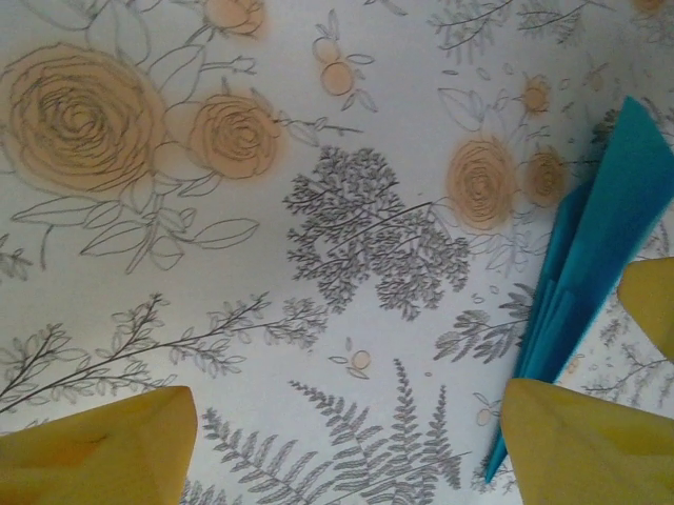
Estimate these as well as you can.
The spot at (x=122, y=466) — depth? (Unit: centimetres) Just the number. 6.6
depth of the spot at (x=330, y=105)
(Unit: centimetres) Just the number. 14.3
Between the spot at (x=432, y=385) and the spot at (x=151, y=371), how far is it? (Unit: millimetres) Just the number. 108
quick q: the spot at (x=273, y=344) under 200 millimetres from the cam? yes
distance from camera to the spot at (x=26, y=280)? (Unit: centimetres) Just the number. 10.6
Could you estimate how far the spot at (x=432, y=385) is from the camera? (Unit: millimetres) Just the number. 170
